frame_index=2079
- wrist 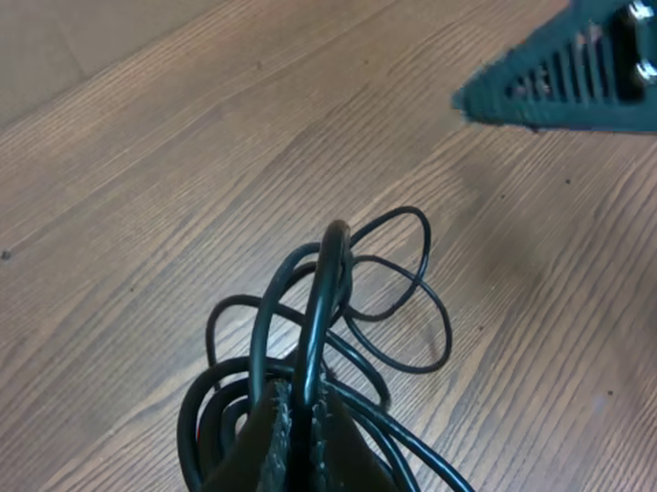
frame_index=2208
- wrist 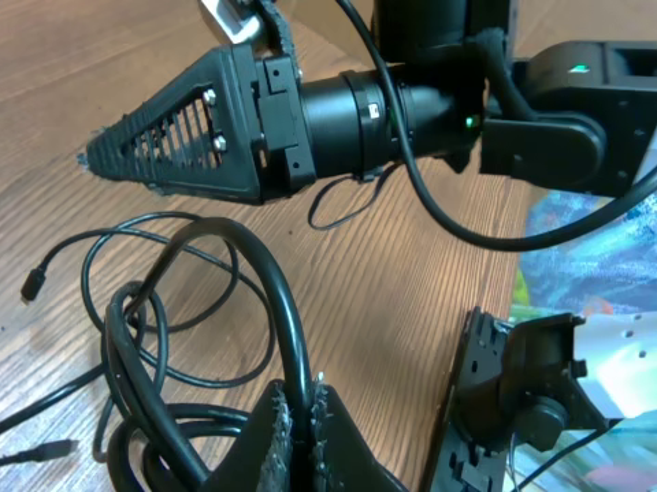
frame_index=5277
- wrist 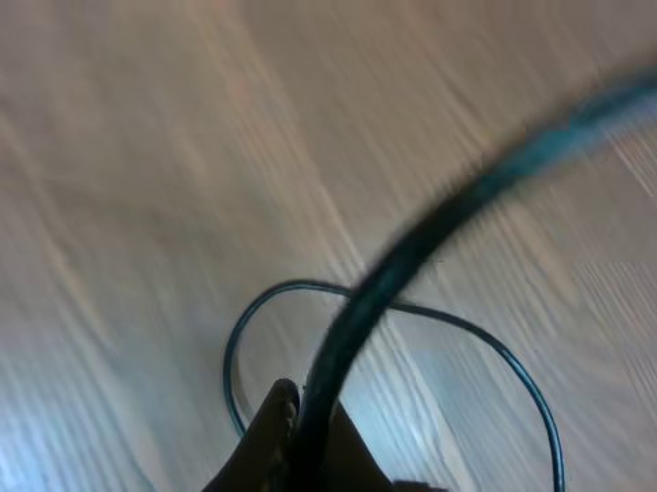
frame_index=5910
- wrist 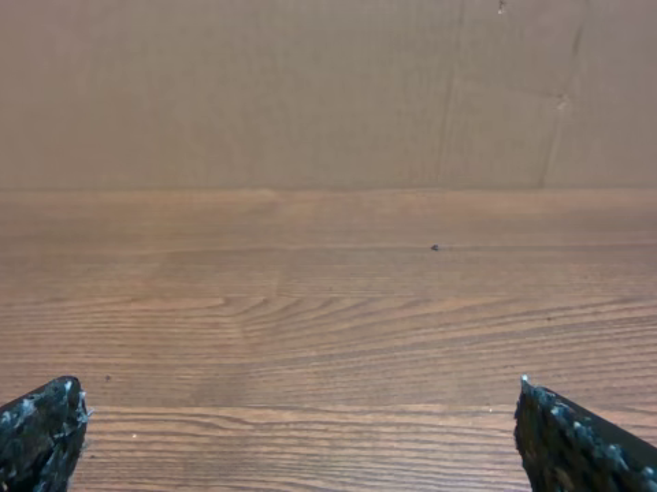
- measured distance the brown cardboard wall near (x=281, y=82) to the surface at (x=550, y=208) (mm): 376
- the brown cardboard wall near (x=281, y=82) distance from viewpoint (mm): 560
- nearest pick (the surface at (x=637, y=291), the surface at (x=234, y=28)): surface at (x=637, y=291)
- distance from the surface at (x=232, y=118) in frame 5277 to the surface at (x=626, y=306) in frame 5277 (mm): 301
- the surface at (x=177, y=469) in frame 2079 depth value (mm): 329
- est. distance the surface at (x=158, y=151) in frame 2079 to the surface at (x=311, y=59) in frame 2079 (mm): 224
